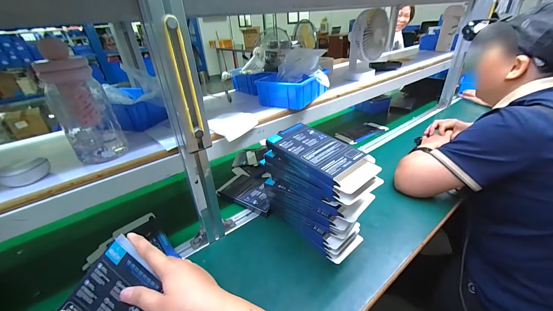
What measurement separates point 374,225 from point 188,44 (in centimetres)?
52.0

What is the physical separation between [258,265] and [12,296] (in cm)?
48.5

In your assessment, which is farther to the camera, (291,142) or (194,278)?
(291,142)

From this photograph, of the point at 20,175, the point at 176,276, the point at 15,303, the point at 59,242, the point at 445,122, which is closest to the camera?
the point at 176,276

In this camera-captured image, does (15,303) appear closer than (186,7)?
No

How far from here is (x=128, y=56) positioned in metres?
0.617

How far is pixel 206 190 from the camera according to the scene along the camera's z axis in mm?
475

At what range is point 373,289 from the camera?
429mm

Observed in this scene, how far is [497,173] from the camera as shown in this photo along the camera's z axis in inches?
20.48

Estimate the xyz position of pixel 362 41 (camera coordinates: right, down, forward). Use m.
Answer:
(0.260, -0.344, 0.714)

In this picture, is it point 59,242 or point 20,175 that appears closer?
point 20,175

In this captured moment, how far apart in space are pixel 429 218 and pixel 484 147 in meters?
0.200

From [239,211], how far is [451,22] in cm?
133.3

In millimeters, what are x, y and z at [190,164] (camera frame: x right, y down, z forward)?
(-159, 16, 434)

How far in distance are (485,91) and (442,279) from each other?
1.827ft

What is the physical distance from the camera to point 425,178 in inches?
22.98

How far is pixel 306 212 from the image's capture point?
1.595ft

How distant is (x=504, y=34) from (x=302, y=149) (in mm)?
608

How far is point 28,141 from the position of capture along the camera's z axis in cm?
50.9

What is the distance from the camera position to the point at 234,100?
2.315ft

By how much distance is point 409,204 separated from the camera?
0.606 metres

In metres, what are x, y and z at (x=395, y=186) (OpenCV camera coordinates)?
(0.323, 0.083, 0.637)

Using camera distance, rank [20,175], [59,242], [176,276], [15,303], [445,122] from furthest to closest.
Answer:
[445,122]
[59,242]
[15,303]
[20,175]
[176,276]
